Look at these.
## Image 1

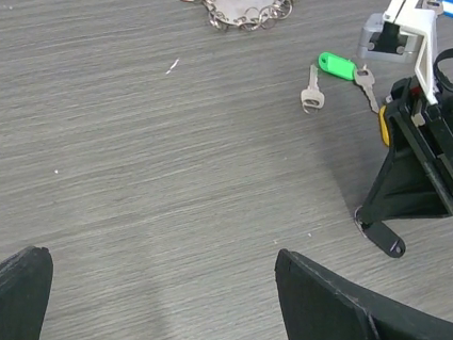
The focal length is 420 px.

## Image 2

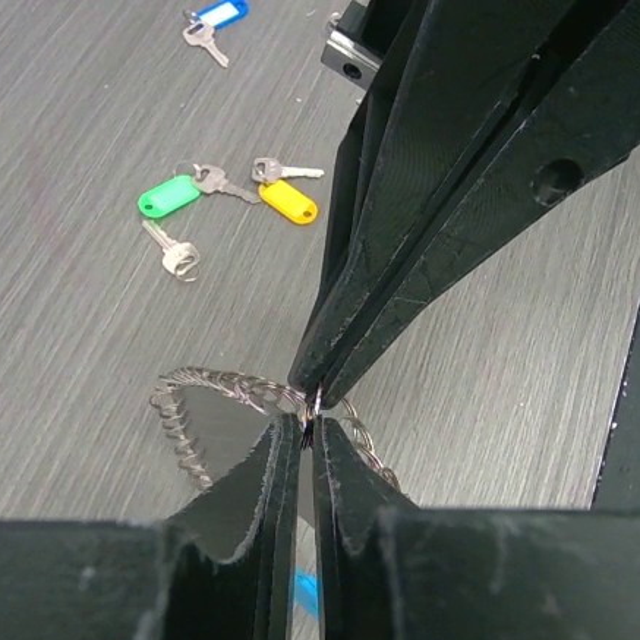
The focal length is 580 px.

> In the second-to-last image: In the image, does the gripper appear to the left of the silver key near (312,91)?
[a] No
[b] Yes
[b]
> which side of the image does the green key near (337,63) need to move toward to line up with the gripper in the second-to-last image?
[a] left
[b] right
[a]
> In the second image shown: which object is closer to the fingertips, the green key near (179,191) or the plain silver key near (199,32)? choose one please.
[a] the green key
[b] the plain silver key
[a]
